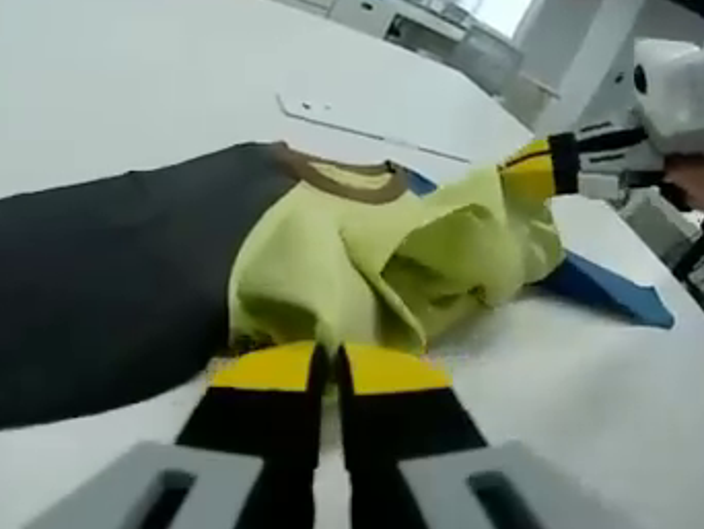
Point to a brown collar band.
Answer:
(340, 184)

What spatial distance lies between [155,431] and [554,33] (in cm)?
500.8

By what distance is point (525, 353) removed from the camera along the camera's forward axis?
1.027 feet

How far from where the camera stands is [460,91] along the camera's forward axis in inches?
37.78

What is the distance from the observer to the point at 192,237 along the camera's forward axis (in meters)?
0.241

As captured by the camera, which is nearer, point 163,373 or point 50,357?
point 50,357

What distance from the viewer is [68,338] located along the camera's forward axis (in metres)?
0.159

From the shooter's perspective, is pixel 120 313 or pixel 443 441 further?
pixel 120 313

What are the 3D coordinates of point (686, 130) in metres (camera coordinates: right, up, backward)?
(0.228, 0.072, -0.219)

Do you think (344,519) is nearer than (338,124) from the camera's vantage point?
Yes

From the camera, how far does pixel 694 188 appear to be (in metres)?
0.251

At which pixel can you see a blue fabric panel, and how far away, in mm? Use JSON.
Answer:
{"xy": [604, 291], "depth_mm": 443}

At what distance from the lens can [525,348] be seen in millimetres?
316

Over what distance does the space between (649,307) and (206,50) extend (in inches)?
26.64

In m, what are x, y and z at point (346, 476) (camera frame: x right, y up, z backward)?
(-0.001, -0.099, -0.183)

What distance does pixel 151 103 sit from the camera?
1.069 ft

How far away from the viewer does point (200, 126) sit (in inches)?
13.25

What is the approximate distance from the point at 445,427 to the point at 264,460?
0.112 feet

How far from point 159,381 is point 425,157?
0.427m
